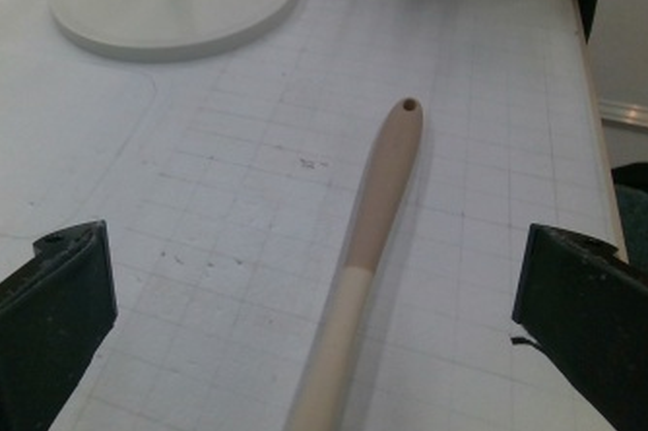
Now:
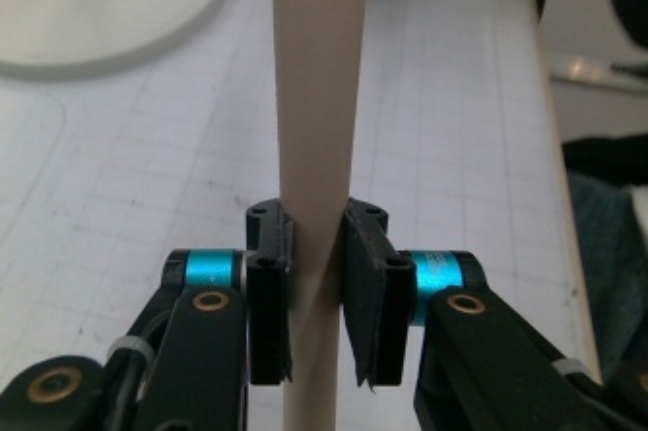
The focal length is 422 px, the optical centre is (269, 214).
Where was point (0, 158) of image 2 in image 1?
[100, 118]
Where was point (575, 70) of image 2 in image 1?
[630, 115]
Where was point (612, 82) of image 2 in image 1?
out of view
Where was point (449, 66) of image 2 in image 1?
[498, 66]
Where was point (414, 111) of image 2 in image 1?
[464, 100]
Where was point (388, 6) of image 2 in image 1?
[443, 16]
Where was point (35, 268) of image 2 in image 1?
[127, 202]
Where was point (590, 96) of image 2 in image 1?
[645, 137]
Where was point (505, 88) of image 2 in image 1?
[552, 86]
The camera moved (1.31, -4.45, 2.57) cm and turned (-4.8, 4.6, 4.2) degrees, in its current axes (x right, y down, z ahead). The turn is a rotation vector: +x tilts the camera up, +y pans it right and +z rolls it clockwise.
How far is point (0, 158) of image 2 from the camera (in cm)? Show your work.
Same point in image 1: (100, 118)
Lens distortion: small
Without the rotation = (100, 118) rotated by (4.8, -4.6, -4.2) degrees = (47, 90)
Disparity in y = 90 - 158 = -68 px
Pixels from centre = 90 - 214 = -124 px
Depth = (focal length * move down - pixels from centre * move ahead) / disparity = (422 * (-4.45) - (-124) * 2.57) / (-68) = (-1877.9 - (-318.68)) / (-68) = -1559.22 / (-68) = 22.9 cm
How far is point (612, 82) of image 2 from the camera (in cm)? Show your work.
Same point in image 1: out of view, so can't triangulate
Estimated depth ≈ 113.7 cm
